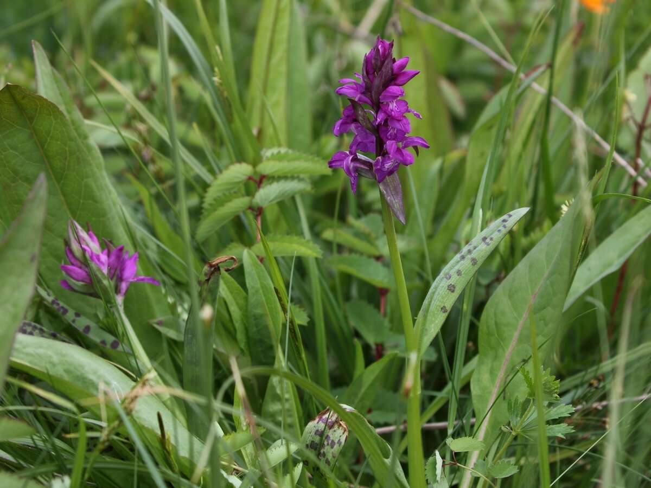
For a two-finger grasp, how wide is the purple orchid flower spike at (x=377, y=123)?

approximately 26 millimetres

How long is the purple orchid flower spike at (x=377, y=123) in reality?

approximately 58 millimetres

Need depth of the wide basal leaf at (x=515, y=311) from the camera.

approximately 337 millimetres

